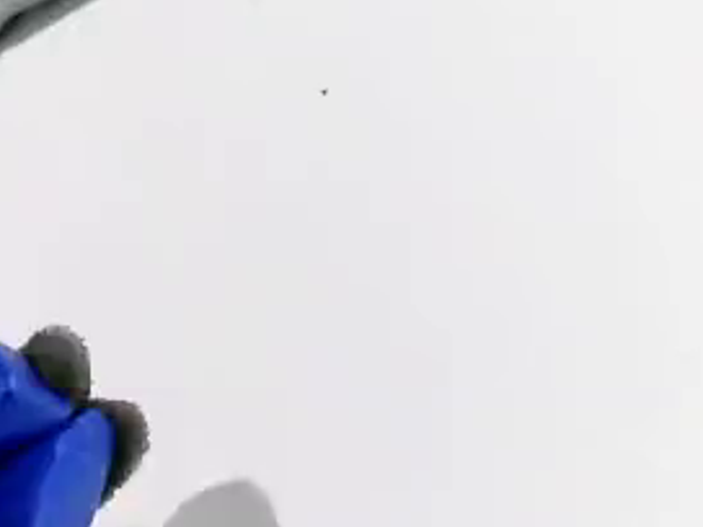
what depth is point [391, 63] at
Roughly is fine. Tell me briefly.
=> About 162 millimeters.
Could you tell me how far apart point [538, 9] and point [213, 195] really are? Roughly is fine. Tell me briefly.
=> About 56 millimeters apart.
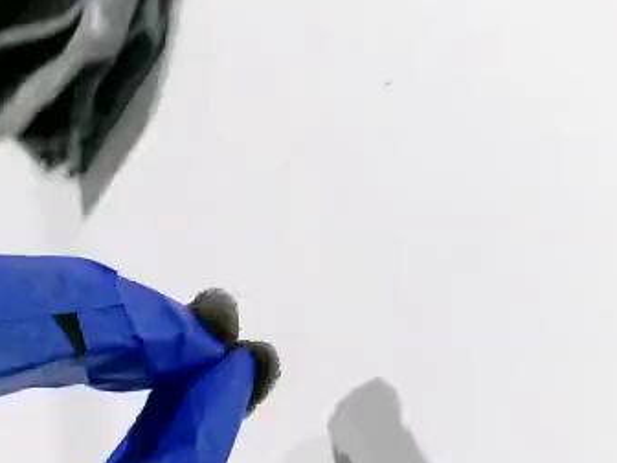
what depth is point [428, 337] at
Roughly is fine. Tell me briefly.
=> About 142 millimeters.
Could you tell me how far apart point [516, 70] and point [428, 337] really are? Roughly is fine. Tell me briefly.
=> About 47 millimeters apart.
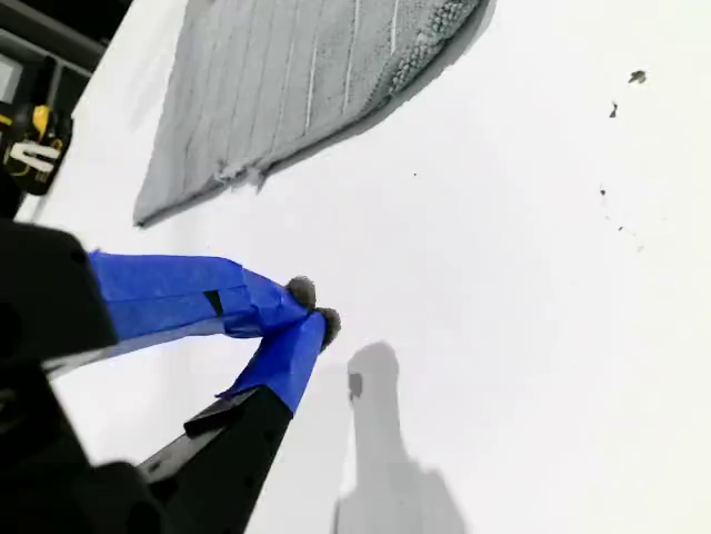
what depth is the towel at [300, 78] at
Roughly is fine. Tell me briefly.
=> About 236 millimeters.
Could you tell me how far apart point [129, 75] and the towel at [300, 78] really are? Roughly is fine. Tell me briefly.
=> About 328 millimeters apart.
